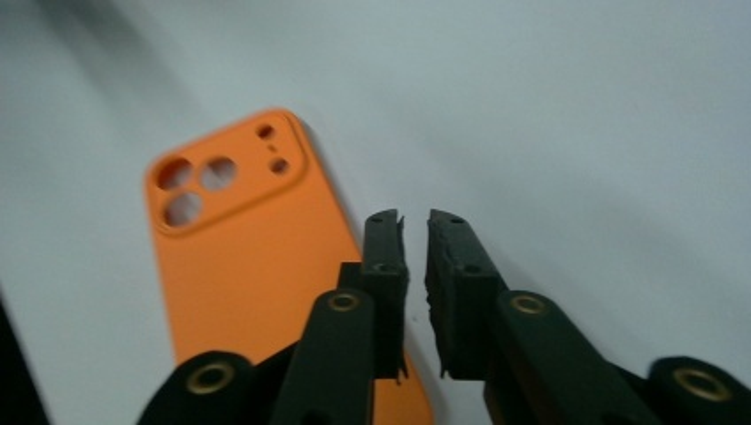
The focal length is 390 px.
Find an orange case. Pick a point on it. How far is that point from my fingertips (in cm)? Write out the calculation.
Where the fingertips would meet: at (405, 234), depth ≈ 11.2 cm
Orange case: at (254, 241), depth ≈ 14.6 cm
Ahead = object depth − fingertip depth = 14.6 − 11.2 = 3.4 cm
Right of the fingertips ≈ -5.5 cm
Down from the fingertips ≈ 0.5 cm
Straight-line distance = √(ahead² + right² + down²) = √(3.4² + (-5.5)² + 0.5²) = 6.5 cm
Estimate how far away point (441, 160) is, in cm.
16.4
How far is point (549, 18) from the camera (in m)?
0.189
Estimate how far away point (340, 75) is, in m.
0.192
